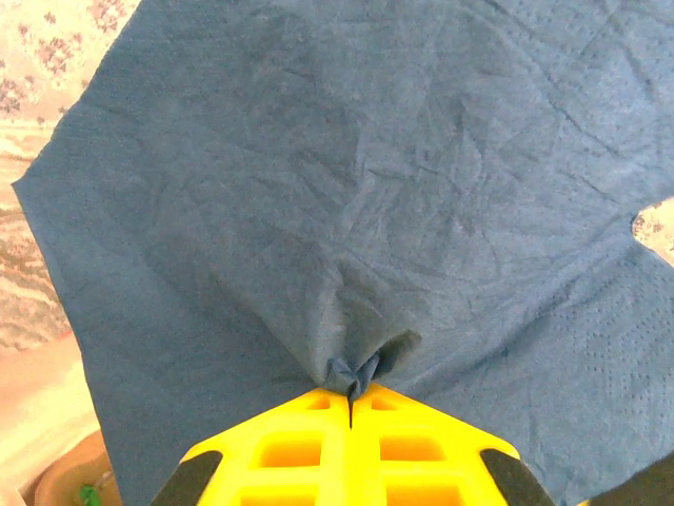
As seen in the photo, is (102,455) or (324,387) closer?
(324,387)

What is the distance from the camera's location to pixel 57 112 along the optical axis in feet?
1.85

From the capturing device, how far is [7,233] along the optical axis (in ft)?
1.50

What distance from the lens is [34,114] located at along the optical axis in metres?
0.55

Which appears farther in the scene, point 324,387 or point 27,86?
point 27,86

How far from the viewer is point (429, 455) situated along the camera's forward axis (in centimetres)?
7.0

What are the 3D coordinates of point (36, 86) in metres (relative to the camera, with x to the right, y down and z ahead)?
(-0.395, -0.215, 0.527)

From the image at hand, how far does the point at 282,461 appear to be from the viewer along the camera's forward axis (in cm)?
7.1

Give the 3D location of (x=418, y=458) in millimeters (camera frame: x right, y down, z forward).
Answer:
(13, 35, 71)

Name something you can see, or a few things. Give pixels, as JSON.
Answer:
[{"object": "blue napkin", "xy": [358, 211]}]

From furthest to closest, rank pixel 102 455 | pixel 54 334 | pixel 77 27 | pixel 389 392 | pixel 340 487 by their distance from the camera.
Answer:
1. pixel 77 27
2. pixel 54 334
3. pixel 102 455
4. pixel 389 392
5. pixel 340 487

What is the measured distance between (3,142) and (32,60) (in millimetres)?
110

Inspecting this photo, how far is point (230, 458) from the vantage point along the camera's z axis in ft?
0.20

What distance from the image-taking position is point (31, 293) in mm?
432

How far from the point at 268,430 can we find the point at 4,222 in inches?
21.43

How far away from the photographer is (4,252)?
17.51 inches

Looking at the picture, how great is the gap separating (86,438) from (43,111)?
0.45 meters
